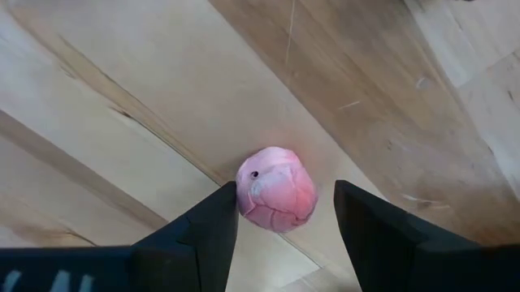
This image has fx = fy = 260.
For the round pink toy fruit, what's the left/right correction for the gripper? 0.6 centimetres left.
